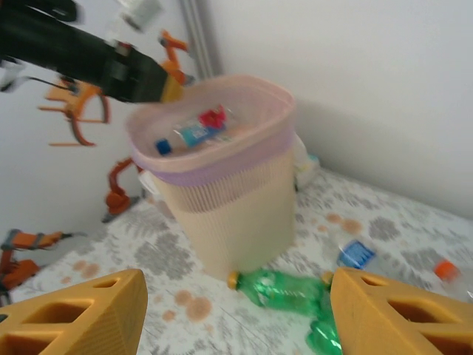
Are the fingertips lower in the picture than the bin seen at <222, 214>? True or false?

true

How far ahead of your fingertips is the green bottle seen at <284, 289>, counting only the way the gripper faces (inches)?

~10.4 in

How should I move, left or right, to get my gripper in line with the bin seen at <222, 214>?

left

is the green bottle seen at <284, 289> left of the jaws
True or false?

false

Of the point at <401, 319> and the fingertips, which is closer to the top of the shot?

the fingertips

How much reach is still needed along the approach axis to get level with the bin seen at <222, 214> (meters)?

~0.296 m

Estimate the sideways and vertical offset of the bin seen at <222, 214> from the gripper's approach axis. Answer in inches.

left 0.9 in, then down 6.7 in

